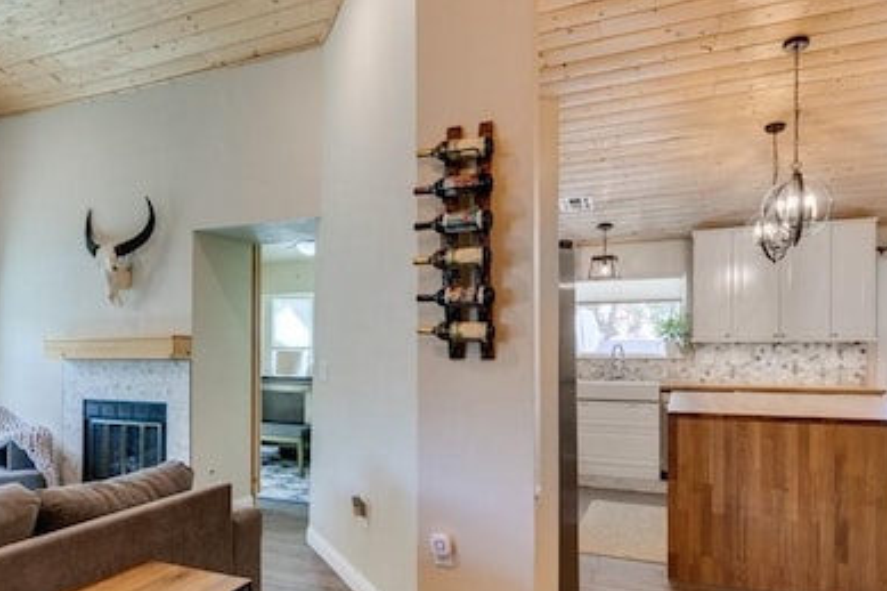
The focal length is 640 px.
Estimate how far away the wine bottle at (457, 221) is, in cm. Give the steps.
Endpoints: (413, 227), (491, 219)
Actual size ≈ 30.3 cm
Size in the image = √((491 - 413)² + (227 - 219)²) = 78 px
Distance = focal length · actual size / size in the image = 640 · 30.3 / 78 = 248.6 cm
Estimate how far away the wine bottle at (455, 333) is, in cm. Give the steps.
Endpoints: (417, 331), (493, 331)
Actual size ≈ 29.7 cm
Size in the image = 493 - 417 = 76 px
Distance = focal length · actual size / size in the image = 640 · 29.7 / 76 = 250.1 cm
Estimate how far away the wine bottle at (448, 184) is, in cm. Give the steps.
Endpoints: (414, 188), (492, 181)
Actual size ≈ 30.5 cm
Size in the image = √((492 - 414)² + (188 - 181)²) = 78 px
Distance = focal length · actual size / size in the image = 640 · 30.5 / 78 = 250.3 cm
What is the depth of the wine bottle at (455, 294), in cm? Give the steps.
Endpoints: (416, 296), (494, 295)
Actual size ≈ 30.1 cm
Size in the image = √((494 - 416)² + (296 - 295)²) = 78 px
Distance = focal length · actual size / size in the image = 640 · 30.1 / 78 = 247.0 cm
